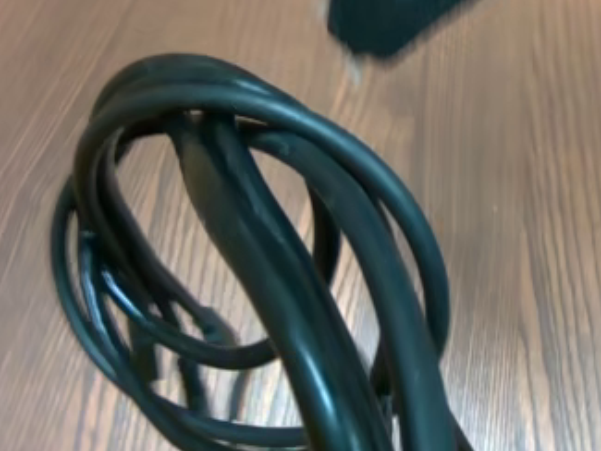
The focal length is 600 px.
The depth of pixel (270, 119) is 9.7 cm.
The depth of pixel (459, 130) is 46.5 cm.
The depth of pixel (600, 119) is 44.8 cm.
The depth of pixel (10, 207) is 50.0 cm.
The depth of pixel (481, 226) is 42.5 cm.
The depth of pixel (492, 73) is 48.6 cm.
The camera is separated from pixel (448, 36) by 51.2 cm.
